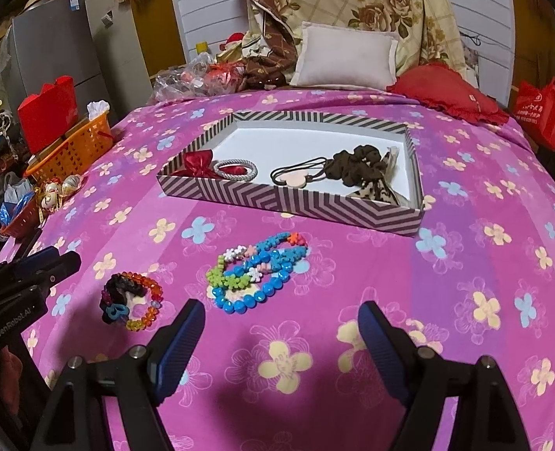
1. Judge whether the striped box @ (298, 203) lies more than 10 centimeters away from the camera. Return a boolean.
True
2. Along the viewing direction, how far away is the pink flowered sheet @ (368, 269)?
19.6 centimeters
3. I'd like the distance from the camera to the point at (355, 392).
12.6 centimeters
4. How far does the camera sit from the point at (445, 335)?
13.9 centimeters
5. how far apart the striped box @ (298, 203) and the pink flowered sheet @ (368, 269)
9.3 centimeters
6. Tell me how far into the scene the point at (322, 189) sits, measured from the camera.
27.9 centimeters
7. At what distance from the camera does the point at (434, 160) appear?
31.1 centimeters
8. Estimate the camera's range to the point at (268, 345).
16.1 centimeters
